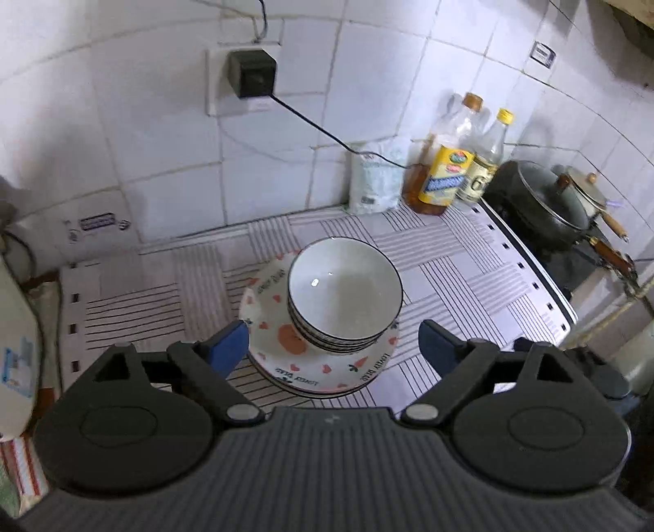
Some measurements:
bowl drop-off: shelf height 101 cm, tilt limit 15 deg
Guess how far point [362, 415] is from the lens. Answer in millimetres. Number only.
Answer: 61
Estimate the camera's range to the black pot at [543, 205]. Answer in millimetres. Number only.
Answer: 573
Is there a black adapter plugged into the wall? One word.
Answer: Yes
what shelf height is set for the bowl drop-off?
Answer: The bowl drop-off shelf height is 101 cm.
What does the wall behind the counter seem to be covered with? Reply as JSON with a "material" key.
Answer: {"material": "ceramic tile"}
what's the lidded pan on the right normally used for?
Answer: cooking food
